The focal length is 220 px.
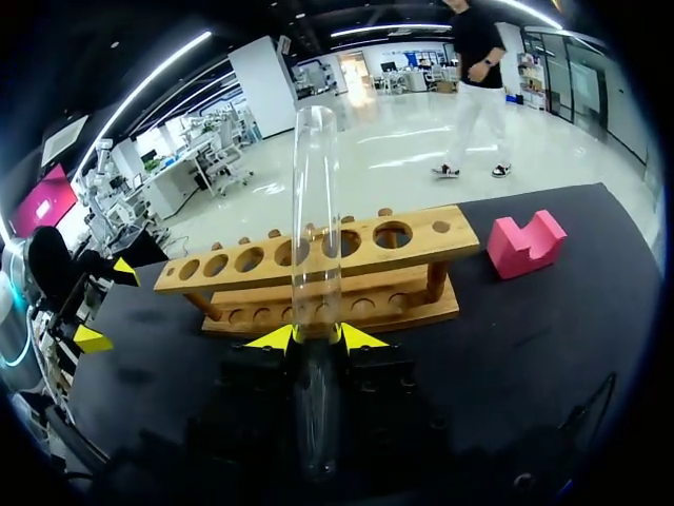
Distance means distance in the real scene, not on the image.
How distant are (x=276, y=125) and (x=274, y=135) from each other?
252 millimetres

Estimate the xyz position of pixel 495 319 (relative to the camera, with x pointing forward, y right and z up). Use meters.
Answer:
(0.131, 0.138, -0.060)

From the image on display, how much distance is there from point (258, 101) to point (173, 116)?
3.110 meters

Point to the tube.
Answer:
(316, 201)

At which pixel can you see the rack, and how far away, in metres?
(421, 244), 0.106 metres

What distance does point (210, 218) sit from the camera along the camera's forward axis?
7.874 ft

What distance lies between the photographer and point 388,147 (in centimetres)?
250.2

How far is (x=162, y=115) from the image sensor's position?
4399 mm

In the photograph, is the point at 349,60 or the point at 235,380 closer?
the point at 235,380

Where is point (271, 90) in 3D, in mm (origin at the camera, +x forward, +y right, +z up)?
(3815, -1110, 3311)

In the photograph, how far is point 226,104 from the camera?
459.3 cm

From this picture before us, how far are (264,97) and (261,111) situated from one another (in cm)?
33.2

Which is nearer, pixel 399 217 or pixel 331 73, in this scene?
pixel 399 217

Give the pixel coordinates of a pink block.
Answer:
(524, 244)

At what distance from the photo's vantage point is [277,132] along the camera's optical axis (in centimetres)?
447.6

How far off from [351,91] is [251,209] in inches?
184.44

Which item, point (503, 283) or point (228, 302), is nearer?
point (503, 283)

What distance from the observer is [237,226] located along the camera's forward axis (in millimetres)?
2045

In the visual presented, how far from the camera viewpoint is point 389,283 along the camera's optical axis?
0.178m

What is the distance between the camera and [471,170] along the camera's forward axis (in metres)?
1.733
